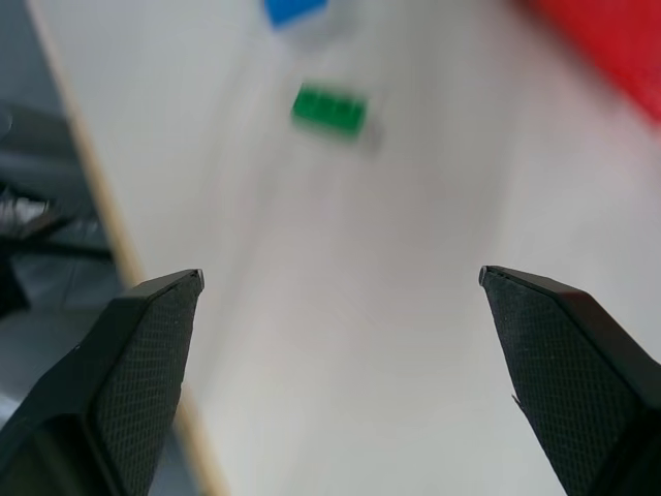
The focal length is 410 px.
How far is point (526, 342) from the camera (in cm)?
8.3
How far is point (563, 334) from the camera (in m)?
0.071
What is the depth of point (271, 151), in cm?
19.9
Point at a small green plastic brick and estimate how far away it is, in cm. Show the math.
Pixel: (328, 109)
Endpoints: (297, 98), (364, 120)
Apparent size = √((364 − 297)² + (120 − 98)²) = 71 px
Actual size ≈ 3.4 cm
Depth = focal length × actual size / apparent size = 410 × 3.4 / 71 = 19.6 cm
